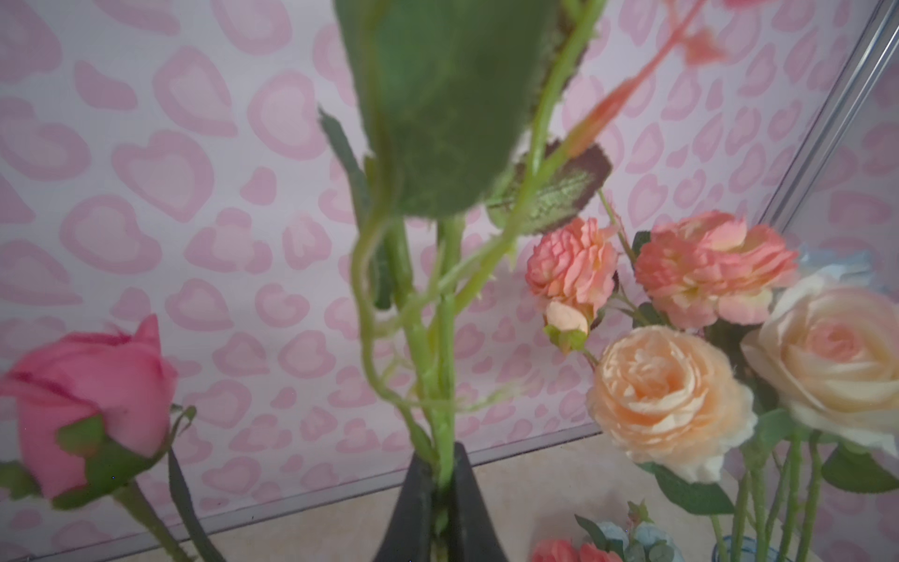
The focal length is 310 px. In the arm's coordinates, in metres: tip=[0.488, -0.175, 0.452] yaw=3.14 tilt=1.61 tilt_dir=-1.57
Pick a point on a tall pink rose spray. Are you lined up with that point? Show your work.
Tall pink rose spray: pixel (446, 341)
Going straight down, the gripper lands at: (435, 462)
Error right in the picture ≈ -0.002 m
Error up in the picture ≈ 0.004 m
Picture right, in the arm's axes = (cos(yaw), sin(yaw)) = (cos(3.14), sin(3.14)) = (-1.000, 0.002)
Picture up, in the arm's axes = (-sin(yaw), cos(yaw)) = (-0.002, -1.000)
Move = error right * picture right + error up * picture up = -0.002 * (-1.000, 0.002) + 0.004 * (-0.002, -1.000) = (0.002, -0.004) m
New position = tip + move = (0.488, -0.175) + (0.002, -0.004) = (0.490, -0.179) m
Length of the move = sqrt(0.002^2 + (-0.004)^2) = 0.004 m
Lined up (within 0.02 m)? 0.004 < 0.02, so yes
